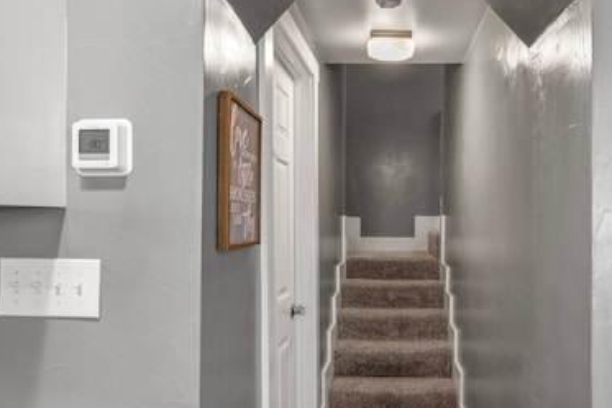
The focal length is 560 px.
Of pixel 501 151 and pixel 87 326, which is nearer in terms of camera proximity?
pixel 87 326

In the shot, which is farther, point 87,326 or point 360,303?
point 360,303

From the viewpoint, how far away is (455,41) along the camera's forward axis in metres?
2.88

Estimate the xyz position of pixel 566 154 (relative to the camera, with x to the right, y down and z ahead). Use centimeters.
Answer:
(61, -12, 126)

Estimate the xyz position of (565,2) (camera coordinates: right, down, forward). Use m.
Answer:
(0.59, -0.46, 1.22)

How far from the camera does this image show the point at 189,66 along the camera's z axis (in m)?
1.21

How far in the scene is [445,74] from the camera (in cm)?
391

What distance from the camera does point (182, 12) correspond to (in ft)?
3.98

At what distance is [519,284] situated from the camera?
176cm

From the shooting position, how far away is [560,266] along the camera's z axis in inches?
51.4

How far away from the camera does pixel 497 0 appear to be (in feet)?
4.79

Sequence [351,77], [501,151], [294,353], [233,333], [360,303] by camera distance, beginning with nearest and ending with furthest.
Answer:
[233,333] → [501,151] → [294,353] → [360,303] → [351,77]

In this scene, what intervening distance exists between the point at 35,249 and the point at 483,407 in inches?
75.7

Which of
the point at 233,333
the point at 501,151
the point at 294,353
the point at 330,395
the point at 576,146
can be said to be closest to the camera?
the point at 576,146

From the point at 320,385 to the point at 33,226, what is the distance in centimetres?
212

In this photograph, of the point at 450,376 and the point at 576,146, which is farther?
the point at 450,376

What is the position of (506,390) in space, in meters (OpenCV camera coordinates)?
(0.71, 0.67, 1.93)

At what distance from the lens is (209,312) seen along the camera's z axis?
4.12 ft

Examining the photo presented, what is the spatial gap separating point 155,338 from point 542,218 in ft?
3.32

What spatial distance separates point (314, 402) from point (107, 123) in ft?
6.84

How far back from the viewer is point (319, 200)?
311 cm

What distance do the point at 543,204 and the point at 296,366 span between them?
5.67ft

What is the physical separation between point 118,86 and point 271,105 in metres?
0.87
